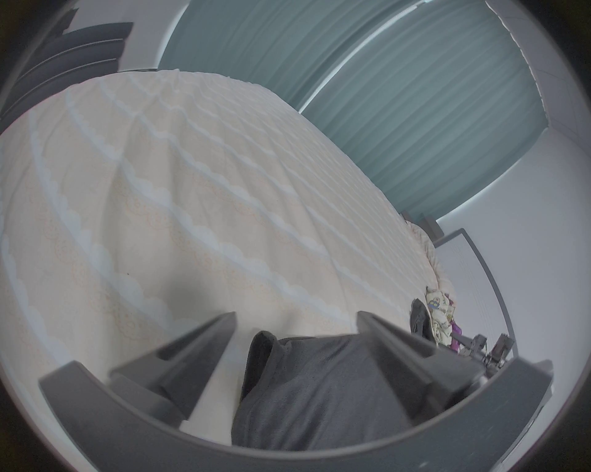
viewer distance to the point at (x=151, y=263): 9 centimetres
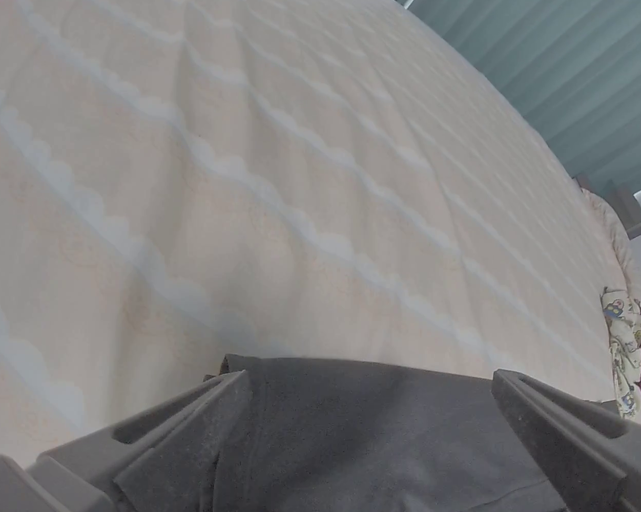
viewer distance to the point at (x=187, y=318): 13 centimetres
